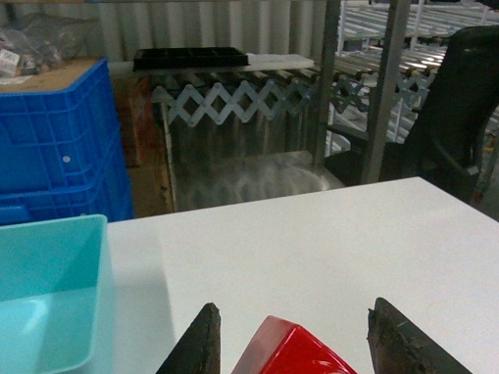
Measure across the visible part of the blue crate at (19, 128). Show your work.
Real span ≈ 15.7 cm
Edge pixels: (11, 93), (33, 191)
Span in the image = √((33 - 11)² + (191 - 93)²) = 100 px
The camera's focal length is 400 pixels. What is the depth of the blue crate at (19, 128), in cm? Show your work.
Distance from the camera = focal length × real span / span in the image = 400 × 15.7 / 100 = 62.8 cm
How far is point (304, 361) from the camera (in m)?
0.080
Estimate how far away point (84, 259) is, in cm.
48.7
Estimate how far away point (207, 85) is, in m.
1.537
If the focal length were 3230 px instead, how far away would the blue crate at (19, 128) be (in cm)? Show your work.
Distance from the camera = focal length × real span / span in the image = 3230 × 15.7 / 100 = 507.1 cm
